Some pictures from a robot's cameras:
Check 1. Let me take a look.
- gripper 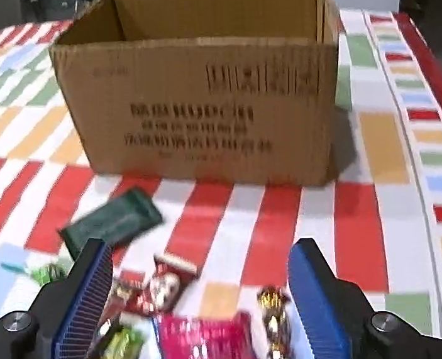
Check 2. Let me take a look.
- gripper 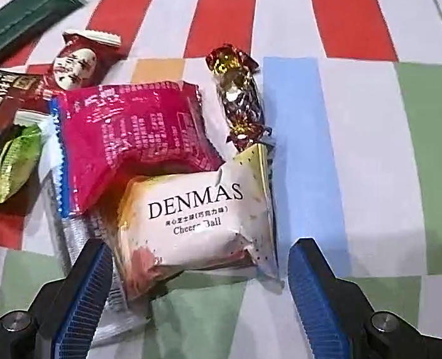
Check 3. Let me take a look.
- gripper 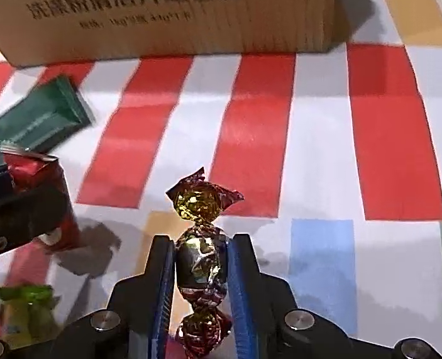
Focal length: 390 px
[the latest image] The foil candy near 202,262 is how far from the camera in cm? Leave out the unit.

11.4

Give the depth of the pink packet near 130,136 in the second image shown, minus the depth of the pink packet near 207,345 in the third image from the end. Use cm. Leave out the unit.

-8.8

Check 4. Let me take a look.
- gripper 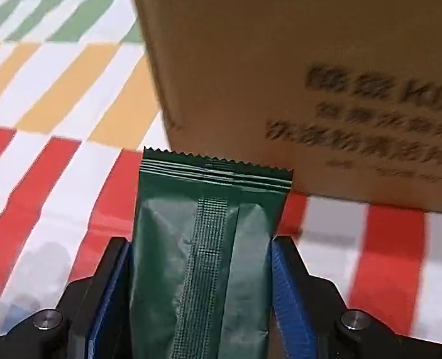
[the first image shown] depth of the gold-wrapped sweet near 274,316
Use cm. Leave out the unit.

24.9

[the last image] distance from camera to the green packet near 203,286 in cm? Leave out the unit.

10.5

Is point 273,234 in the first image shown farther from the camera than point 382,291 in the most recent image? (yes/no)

yes

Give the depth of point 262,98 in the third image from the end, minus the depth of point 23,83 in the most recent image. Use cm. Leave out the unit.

-11.0

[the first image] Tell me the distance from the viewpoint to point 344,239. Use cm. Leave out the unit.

30.7

